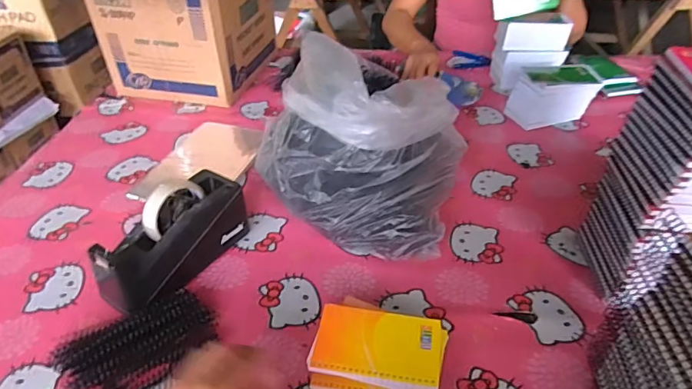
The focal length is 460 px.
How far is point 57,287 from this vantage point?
0.62 meters

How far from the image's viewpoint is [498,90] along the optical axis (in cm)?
109.2

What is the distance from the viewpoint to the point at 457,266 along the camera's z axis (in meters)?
0.64

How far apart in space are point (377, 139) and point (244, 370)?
33.9 centimetres

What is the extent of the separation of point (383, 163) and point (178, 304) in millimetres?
317

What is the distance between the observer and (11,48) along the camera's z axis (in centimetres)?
210.1

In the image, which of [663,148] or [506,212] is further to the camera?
[506,212]

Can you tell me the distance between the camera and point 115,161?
0.88 metres

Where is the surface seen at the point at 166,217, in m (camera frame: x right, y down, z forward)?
(-0.228, 0.029, 0.589)

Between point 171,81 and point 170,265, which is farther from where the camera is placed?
point 171,81

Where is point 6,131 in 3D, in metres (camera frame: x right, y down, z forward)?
(-1.517, -0.284, 2.072)

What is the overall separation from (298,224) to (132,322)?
268 mm

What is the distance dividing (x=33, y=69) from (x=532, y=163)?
236.6 centimetres

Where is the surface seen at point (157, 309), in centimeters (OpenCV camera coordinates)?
(-22.4, 13.7, 55.1)

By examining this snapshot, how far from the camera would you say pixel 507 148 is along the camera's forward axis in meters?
0.89

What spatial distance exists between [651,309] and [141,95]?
3.493 ft

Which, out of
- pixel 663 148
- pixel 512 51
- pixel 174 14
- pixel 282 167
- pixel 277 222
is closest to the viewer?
pixel 663 148

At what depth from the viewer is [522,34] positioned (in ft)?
3.31

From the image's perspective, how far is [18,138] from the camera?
216.7cm

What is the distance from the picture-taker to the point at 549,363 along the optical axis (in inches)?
20.61

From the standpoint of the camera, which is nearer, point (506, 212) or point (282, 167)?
point (282, 167)

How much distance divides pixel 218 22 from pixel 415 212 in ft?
1.90

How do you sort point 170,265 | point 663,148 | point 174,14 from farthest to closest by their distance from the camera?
point 174,14 > point 170,265 > point 663,148
